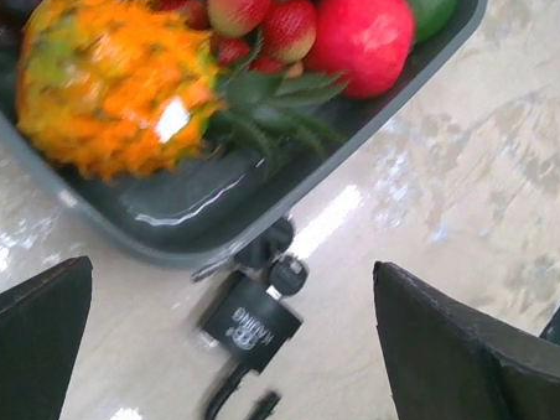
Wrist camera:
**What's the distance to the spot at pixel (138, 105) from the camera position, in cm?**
~22.9 centimeters

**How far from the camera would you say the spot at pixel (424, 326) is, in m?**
~0.106 meters

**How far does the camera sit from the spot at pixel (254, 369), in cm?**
~32.0 centimeters

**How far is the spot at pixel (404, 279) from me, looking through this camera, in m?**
~0.125 meters

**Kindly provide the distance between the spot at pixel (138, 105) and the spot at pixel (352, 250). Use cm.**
~21.1 centimeters

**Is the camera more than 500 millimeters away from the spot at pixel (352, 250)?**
No

